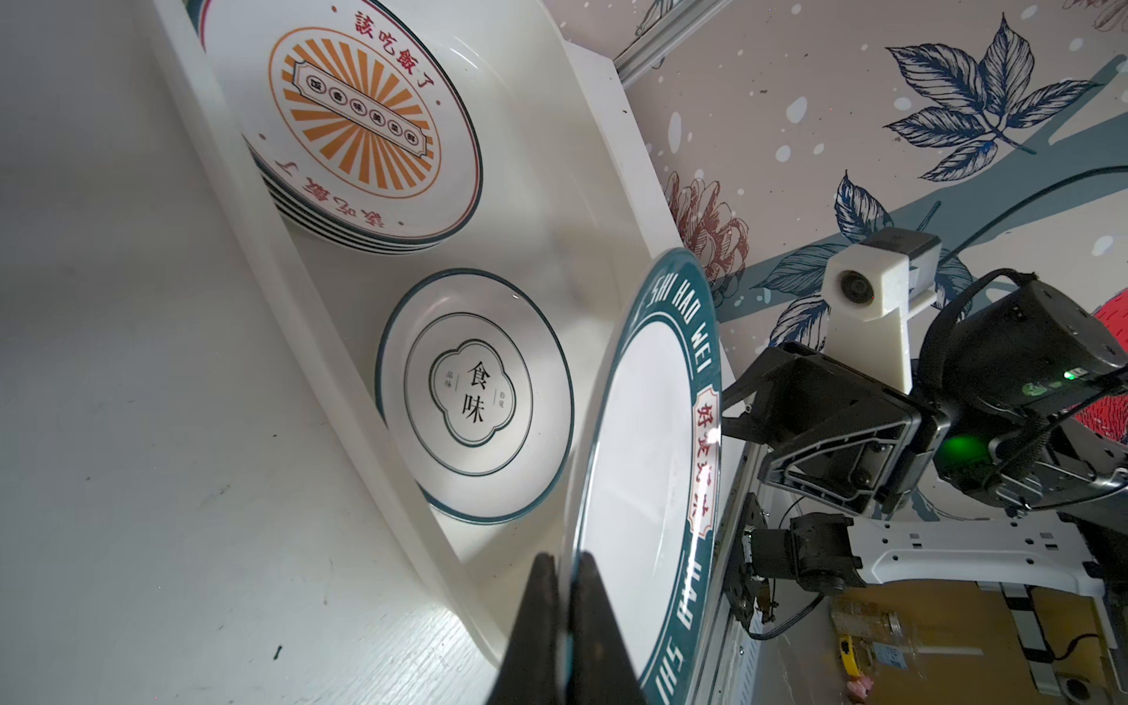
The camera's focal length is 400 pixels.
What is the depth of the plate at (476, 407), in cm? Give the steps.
Actual span ~ 18.7 cm
Opposite edges: (421, 281), (534, 506)
Span in the image = sqrt((534 - 421)**2 + (506 - 281)**2) = 252 px
Distance = focal length * actual span / span in the image = 400 * 18.7 / 252 = 29.7 cm
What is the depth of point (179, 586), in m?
0.174
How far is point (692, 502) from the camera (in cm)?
21.2
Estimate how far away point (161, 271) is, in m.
0.195
